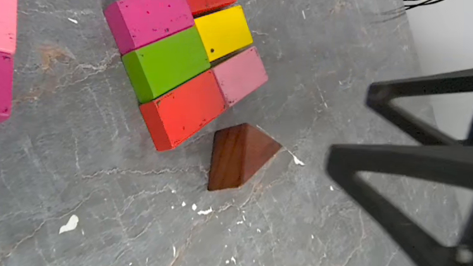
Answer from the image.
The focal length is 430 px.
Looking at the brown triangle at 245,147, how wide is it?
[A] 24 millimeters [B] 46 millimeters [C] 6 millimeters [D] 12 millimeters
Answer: B
